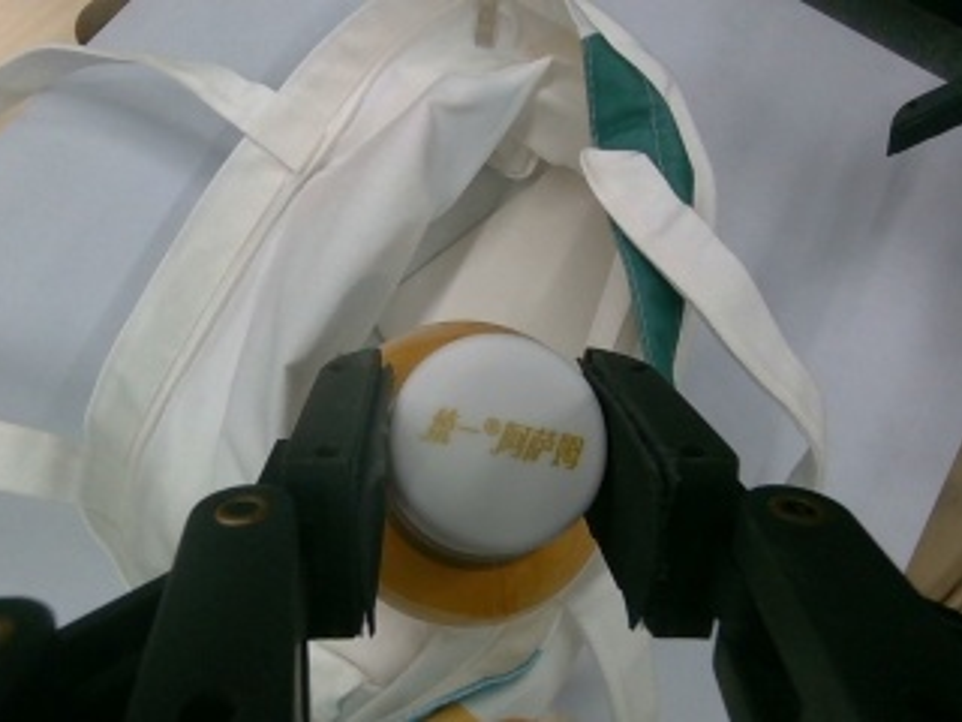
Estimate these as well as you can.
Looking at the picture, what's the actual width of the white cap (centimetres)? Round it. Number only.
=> 3
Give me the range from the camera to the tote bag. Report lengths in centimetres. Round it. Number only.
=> 27
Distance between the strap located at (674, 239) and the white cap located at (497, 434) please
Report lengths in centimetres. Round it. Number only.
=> 17
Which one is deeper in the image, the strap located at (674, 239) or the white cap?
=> strap
